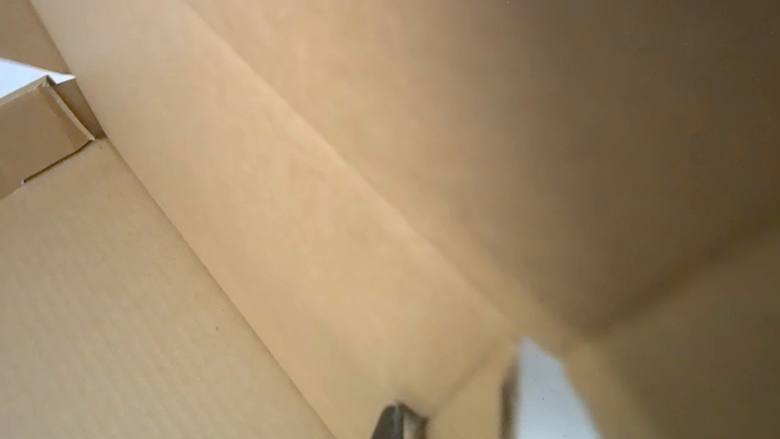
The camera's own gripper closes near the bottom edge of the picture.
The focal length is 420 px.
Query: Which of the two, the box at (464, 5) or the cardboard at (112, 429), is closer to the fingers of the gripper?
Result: box
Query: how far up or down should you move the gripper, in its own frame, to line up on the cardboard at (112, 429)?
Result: 9.9 cm down
